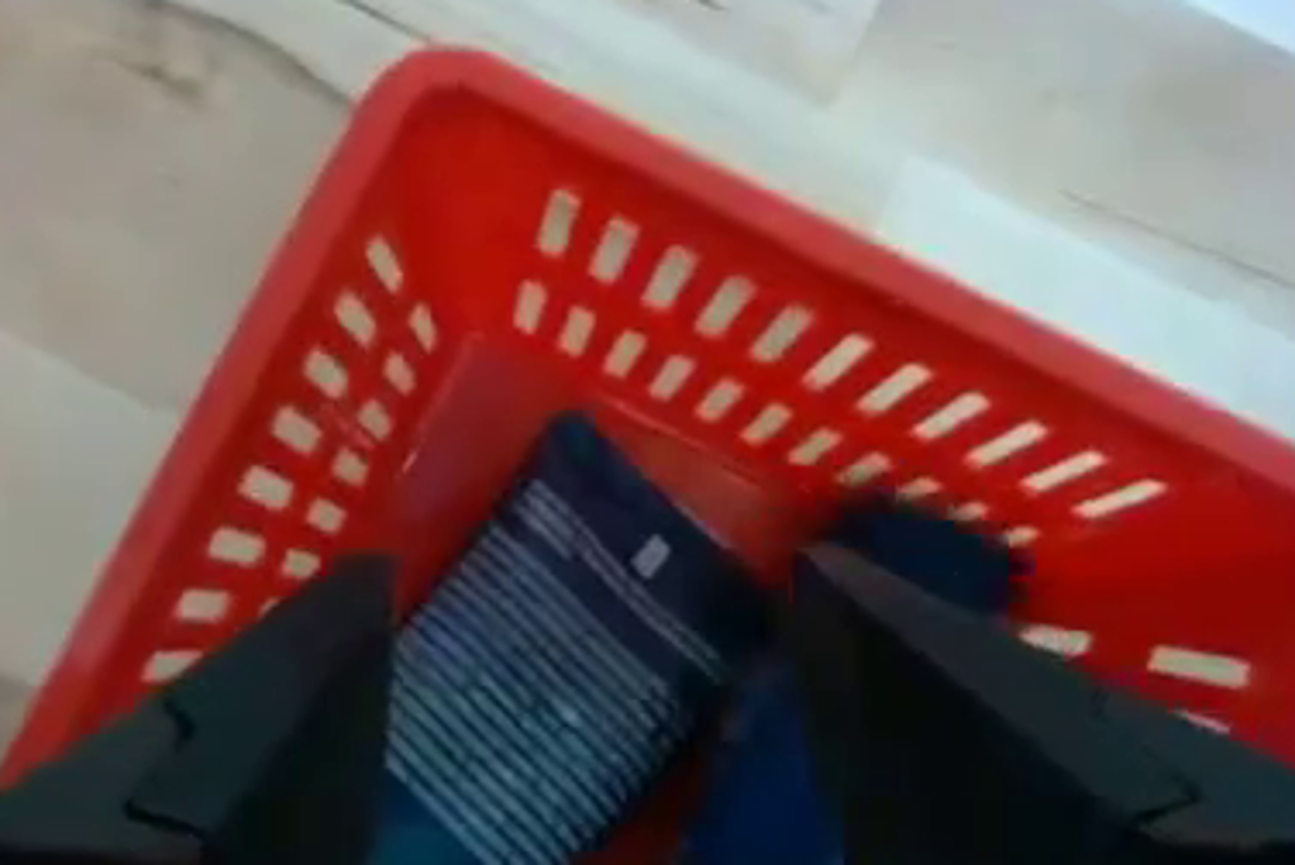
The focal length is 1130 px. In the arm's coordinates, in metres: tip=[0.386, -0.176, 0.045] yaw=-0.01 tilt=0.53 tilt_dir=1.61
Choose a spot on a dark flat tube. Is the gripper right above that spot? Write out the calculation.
Dark flat tube: at (549, 649)
Where the gripper would land: (595, 612)
Gap right in the picture ~ -0.006 m
Gap up in the picture ~ -0.005 m
Picture right, in the arm's axes = (cos(yaw), sin(yaw)) = (cos(-0.01), sin(-0.01)) = (1.000, -0.010)
Picture up, in the arm's axes = (-sin(yaw), cos(yaw)) = (0.010, 1.000)
Move = gap right * picture right + gap up * picture up = -0.006 * (1.000, -0.010) + (-0.005) * (0.010, 1.000) = (-0.006, -0.005) m
Goal = tip + move = (0.386, -0.176) + (-0.006, -0.005) = (0.380, -0.181) m
Length of the move = sqrt((-0.006)**2 + (-0.005)**2) = 0.008 m
Lined up (within 0.02 m)? 0.008 < 0.02, so yes
